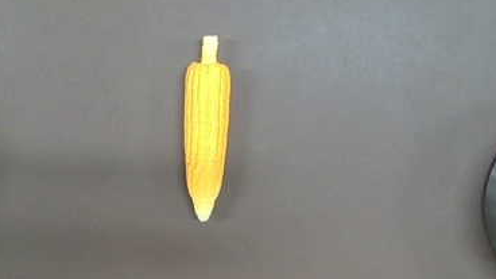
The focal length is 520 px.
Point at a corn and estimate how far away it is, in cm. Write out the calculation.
Pixel: (208, 76)
Edges: (204, 221), (209, 37)
Apparent size = √((209 - 204)² + (221 - 37)²) = 184 px
Real size ≈ 21.3 cm
Distance = focal length · real size / apparent size = 520 · 21.3 / 184 = 60.2 cm
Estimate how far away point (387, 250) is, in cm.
63.8
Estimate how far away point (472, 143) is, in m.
0.606
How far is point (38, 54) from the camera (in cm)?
61.4
